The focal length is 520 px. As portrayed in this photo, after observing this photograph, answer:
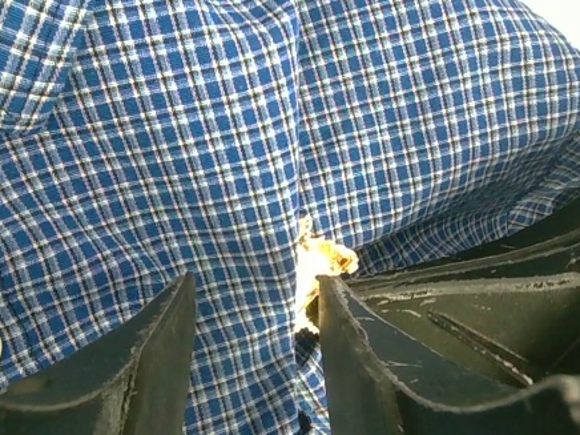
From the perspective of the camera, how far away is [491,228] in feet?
0.709

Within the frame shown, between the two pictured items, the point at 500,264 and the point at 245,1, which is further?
the point at 500,264

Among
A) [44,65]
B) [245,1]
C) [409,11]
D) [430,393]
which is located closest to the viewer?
[430,393]

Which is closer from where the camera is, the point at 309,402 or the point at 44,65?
the point at 44,65

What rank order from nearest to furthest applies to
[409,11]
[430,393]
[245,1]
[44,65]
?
[430,393] → [44,65] → [245,1] → [409,11]

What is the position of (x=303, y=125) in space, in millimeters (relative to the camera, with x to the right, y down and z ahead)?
(4, -29, 164)

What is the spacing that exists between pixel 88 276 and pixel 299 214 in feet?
0.213

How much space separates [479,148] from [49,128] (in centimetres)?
13.0

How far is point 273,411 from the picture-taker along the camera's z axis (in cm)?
15.0

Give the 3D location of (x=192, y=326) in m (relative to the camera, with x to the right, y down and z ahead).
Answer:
(-0.024, 0.027, 0.127)

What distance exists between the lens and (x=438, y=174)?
0.172 meters

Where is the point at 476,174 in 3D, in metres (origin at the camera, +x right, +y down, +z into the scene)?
(0.063, -0.014, 0.179)

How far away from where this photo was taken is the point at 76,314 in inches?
5.34

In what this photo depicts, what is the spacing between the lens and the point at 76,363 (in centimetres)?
8.4

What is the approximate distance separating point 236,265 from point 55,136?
0.058 meters

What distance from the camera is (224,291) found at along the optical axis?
0.486 feet

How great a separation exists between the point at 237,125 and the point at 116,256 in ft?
0.159

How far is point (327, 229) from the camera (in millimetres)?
167

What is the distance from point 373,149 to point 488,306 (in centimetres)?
6.0

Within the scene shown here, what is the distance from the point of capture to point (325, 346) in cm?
11.9

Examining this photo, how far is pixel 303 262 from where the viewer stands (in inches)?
6.30

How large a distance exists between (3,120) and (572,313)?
0.165 metres
